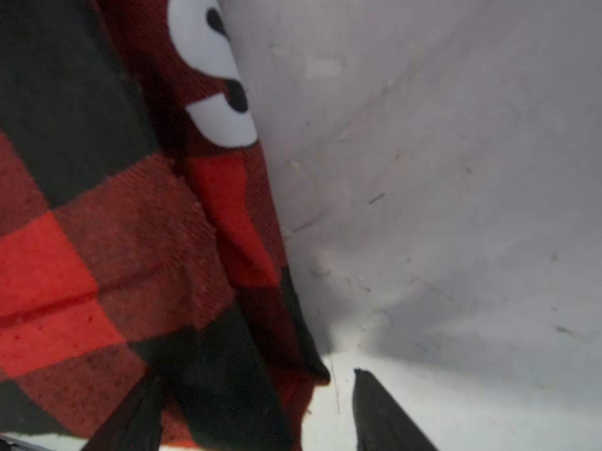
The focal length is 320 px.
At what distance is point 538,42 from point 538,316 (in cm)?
6.3

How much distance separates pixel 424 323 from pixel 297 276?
40 millimetres

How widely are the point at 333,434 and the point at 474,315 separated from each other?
0.074m

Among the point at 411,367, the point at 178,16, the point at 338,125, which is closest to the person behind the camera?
the point at 178,16

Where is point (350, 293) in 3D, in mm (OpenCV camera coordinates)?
(15, 20, 106)

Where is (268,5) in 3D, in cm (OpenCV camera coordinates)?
(-0.8, -5.2, 7.6)

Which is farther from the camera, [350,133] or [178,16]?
[350,133]

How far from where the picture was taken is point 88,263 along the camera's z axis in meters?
0.076

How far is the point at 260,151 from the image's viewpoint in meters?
0.083

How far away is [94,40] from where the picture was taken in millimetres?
59

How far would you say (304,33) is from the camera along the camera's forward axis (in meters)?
0.078

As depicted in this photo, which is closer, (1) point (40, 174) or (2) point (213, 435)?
(1) point (40, 174)

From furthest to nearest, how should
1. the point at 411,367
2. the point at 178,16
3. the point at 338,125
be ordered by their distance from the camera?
the point at 411,367 > the point at 338,125 > the point at 178,16

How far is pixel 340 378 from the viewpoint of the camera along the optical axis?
121 millimetres

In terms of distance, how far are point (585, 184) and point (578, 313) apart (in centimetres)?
3.2

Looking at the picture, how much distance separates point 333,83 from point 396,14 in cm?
1.9

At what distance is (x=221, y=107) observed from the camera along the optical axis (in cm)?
7.2

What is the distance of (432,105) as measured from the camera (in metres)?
0.079

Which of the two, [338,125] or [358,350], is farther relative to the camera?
[358,350]

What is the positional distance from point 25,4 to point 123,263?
5.6cm

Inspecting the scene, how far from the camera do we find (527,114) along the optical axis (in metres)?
0.076

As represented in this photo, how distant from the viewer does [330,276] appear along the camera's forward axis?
0.344ft

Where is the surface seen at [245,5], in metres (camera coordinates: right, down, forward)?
(-0.014, -0.053, 0.077)
